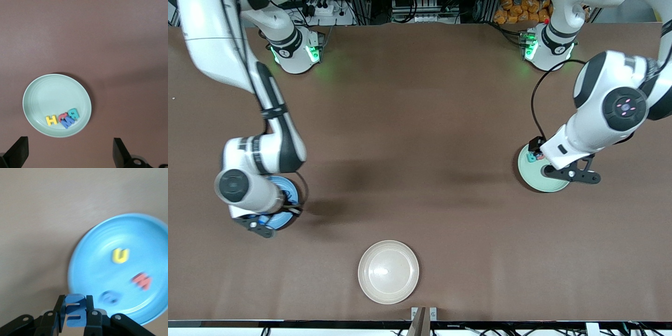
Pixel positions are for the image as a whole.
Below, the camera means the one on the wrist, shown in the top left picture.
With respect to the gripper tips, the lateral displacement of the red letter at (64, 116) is 1.6 in left.
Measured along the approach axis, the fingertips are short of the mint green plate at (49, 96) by 10.5 in.
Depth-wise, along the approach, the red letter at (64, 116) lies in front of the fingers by 10.6 in.
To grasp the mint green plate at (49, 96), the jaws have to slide left.
